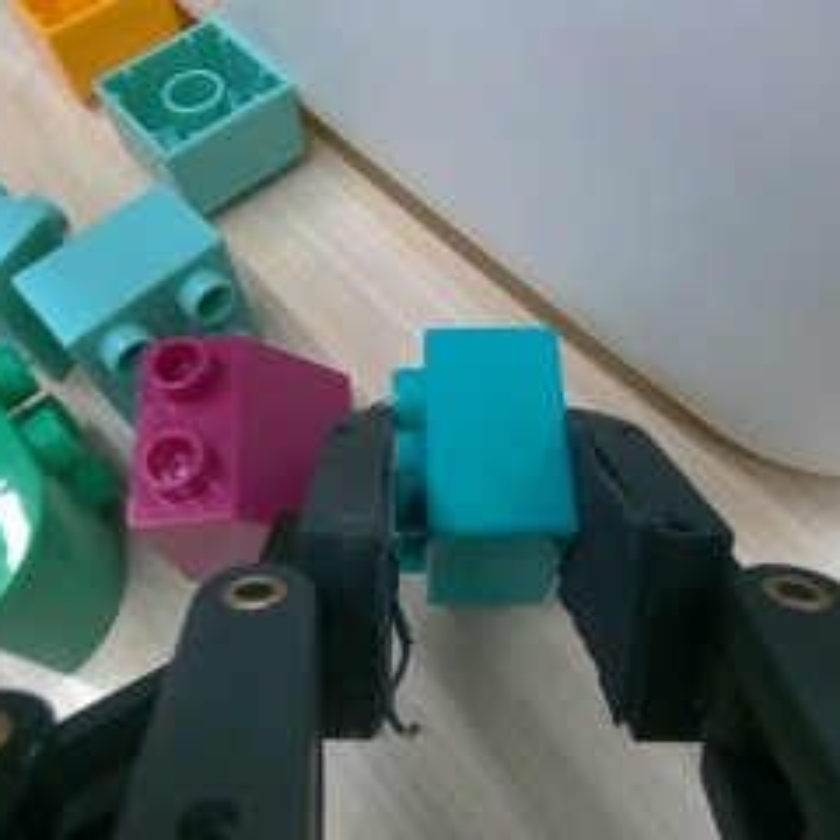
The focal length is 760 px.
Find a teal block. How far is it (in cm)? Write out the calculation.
Position in the image: (197, 99)
Edges: (164, 46), (251, 186)
Span in pixels = √((251 − 164)² + (186 − 46)²) = 165 px
Physical span ≈ 3.6 cm
Distance from the camera = focal length × physical span ÷ span in pixels = 760 × 3.6 ÷ 165 = 16.6 cm
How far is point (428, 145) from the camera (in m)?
0.136
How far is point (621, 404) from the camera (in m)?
0.143
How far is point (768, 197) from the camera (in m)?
0.086
